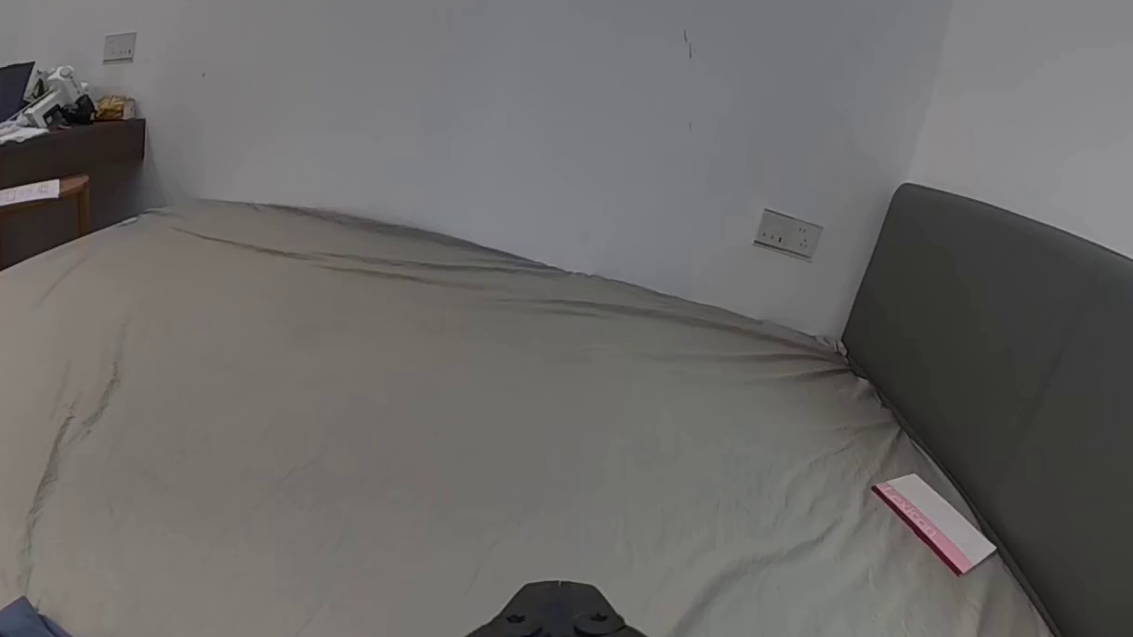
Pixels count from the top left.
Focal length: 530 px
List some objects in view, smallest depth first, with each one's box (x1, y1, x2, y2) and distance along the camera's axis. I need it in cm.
1. pink and white box: [873, 474, 995, 575]; 66.0 cm
2. white wall socket: [754, 209, 822, 259]; 130.6 cm

